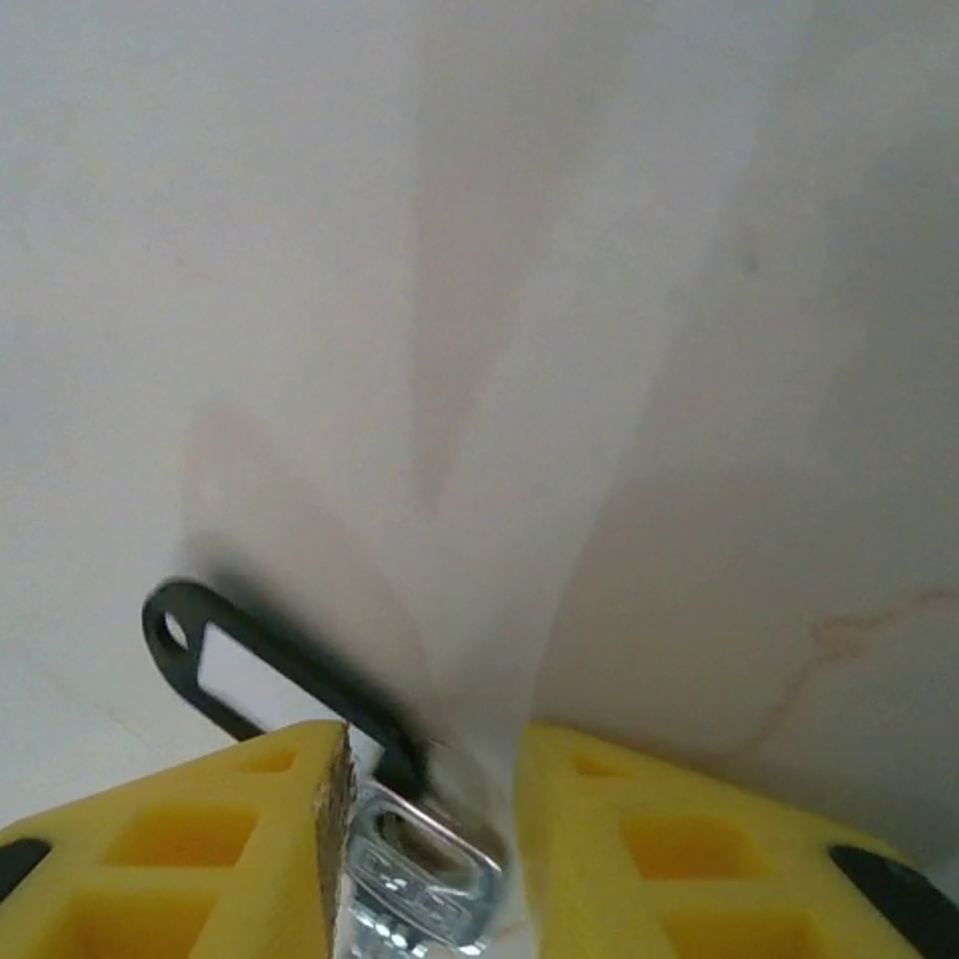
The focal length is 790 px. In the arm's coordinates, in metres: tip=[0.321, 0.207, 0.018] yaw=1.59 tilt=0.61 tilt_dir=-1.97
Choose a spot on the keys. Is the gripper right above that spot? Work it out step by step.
Keys: pixel (412, 870)
Going straight down, the gripper lands at: (466, 734)
Gap right in the image ≈ -0.006 m
Gap up in the image ≈ -0.021 m
Image right, in the arm's axes = (cos(yaw), sin(yaw)) = (cos(1.59), sin(1.59)) = (-0.019, 1.000)
Image up, in the arm's axes = (-sin(yaw), cos(yaw)) = (-1.000, -0.019)
Move = gap right · image right + gap up · image up = -0.006 · (-0.019, 1.000) + (-0.021) · (-1.000, -0.019) = (0.021, -0.006) m
Goal = tip + move = (0.321, 0.207) + (0.021, -0.006) = (0.342, 0.201) m
Distance to move = √(0.021² + (-0.006)²) = 0.022 m
Lined up (within 0.02 m)? 0.022 ≥ 0.02, so no
